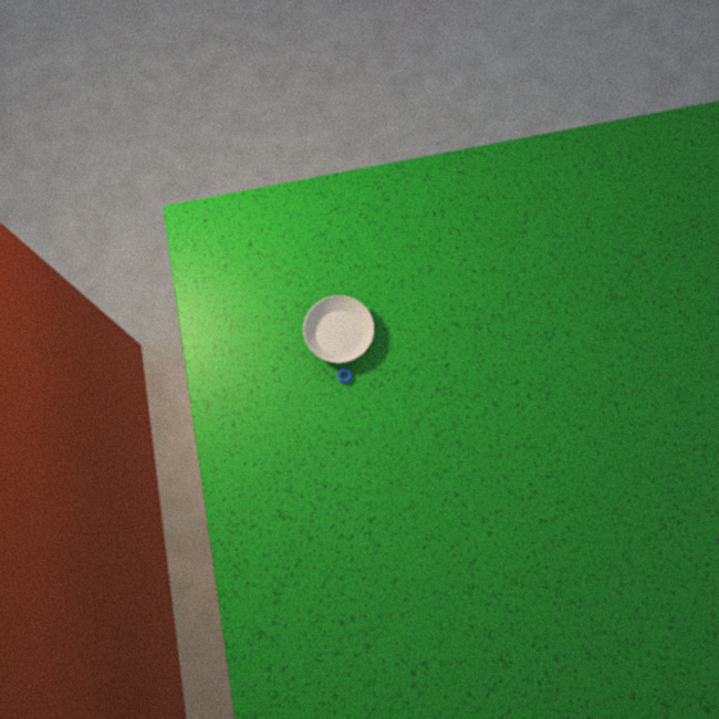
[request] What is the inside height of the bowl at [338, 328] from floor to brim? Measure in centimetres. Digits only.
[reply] 2.2
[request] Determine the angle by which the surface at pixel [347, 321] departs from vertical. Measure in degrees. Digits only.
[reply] 89
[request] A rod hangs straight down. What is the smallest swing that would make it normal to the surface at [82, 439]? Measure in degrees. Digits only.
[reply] 90
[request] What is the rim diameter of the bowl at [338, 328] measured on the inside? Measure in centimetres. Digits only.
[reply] 10.7
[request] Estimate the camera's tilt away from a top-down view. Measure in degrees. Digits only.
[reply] 16
